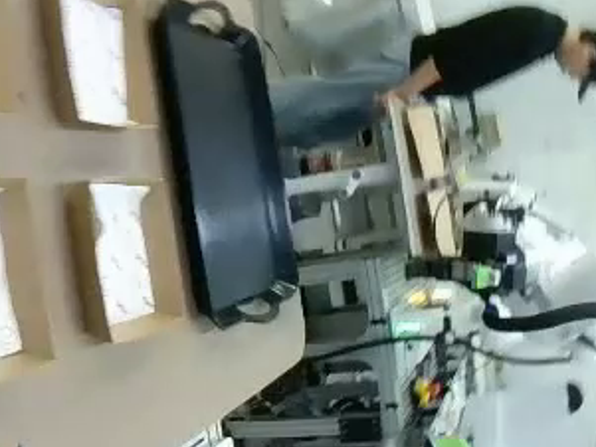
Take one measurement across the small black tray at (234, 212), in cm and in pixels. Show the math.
Real size ~ 41.4 cm
Edges: (199, 4), (252, 322)
Apparent size = sqrt((252 - 199)**2 + (322 - 4)**2) = 322 px
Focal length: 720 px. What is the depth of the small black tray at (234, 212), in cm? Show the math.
Distance = focal length * real size / apparent size = 720 * 41.4 / 322 = 92.6 cm
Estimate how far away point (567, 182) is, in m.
4.356
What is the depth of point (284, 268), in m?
1.023
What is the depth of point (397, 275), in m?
2.525
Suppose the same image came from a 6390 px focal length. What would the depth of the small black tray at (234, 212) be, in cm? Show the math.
Distance = focal length * real size / apparent size = 6390 * 41.4 / 322 = 821.6 cm
